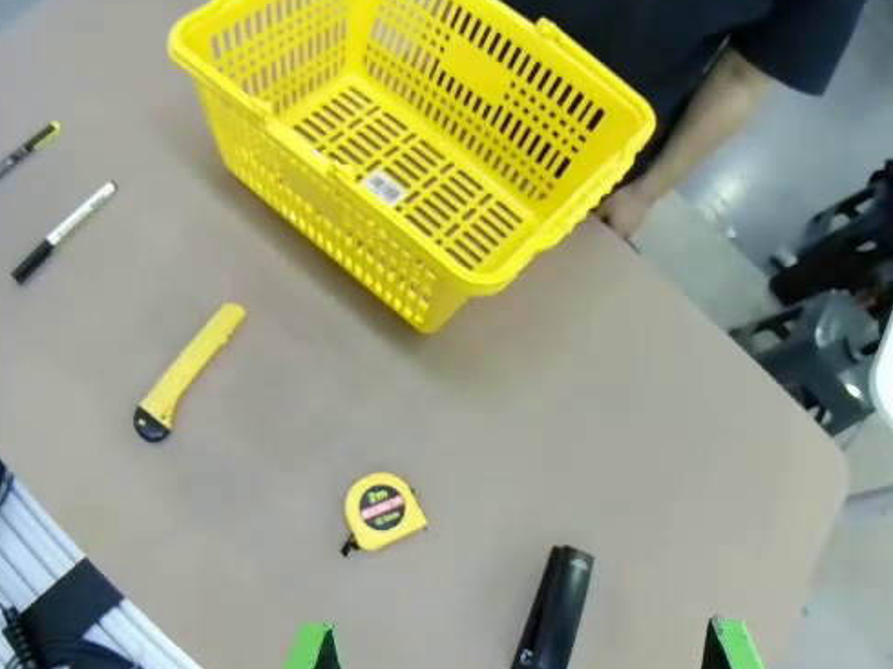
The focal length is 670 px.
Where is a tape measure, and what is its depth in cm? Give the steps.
Position in the image: (380, 509)
Edges: (348, 524), (412, 494)
Size in the image = √((412 - 348)² + (524 - 494)²) = 71 px
Actual size ≈ 5.9 cm
Depth = focal length · actual size / size in the image = 670 · 5.9 / 71 = 55.7 cm
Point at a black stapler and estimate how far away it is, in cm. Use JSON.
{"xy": [552, 627], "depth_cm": 53.5}
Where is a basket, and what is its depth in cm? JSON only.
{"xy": [433, 134], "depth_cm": 65.9}
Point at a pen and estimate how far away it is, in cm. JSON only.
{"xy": [52, 128], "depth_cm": 53.7}
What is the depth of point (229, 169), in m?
0.57
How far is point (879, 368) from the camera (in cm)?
81.0
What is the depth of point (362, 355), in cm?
58.6
